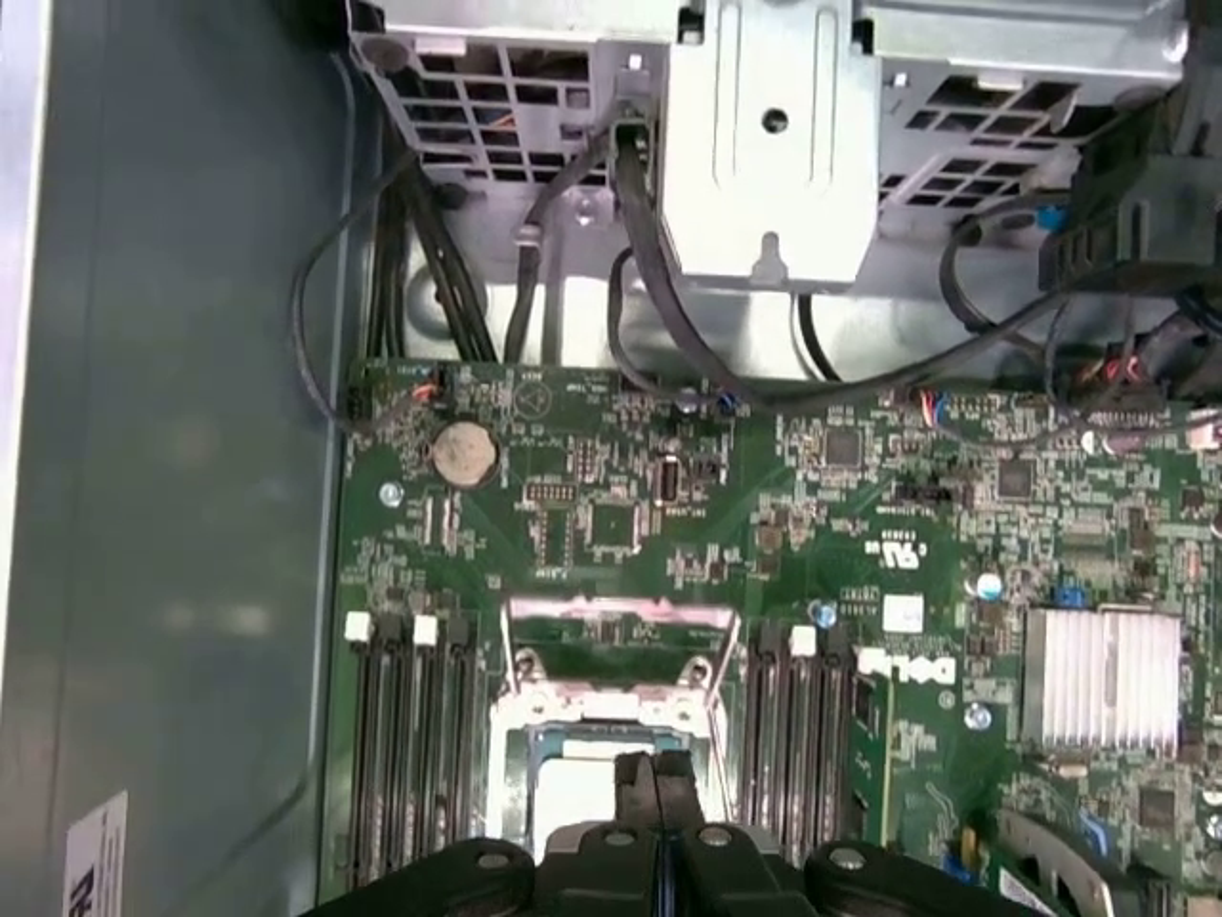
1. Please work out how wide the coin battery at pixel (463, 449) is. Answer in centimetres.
2.2 centimetres
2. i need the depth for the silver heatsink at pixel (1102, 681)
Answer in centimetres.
23.5 centimetres
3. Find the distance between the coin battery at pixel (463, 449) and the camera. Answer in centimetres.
24.1 centimetres
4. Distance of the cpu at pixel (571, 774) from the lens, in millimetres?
236 millimetres
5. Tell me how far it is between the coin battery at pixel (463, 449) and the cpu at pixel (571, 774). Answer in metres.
0.107 metres
